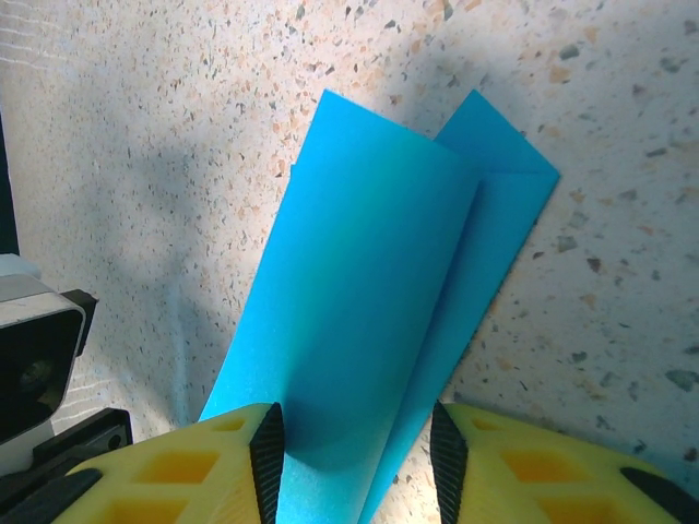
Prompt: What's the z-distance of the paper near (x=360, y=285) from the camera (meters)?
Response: 0.084

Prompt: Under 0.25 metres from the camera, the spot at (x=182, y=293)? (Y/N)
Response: Y

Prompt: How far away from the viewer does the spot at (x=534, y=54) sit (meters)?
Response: 0.074

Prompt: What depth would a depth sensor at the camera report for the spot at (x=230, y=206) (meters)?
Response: 0.151

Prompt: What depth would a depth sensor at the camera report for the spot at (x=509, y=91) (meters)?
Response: 0.078

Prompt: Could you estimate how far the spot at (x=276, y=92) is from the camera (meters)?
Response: 0.126

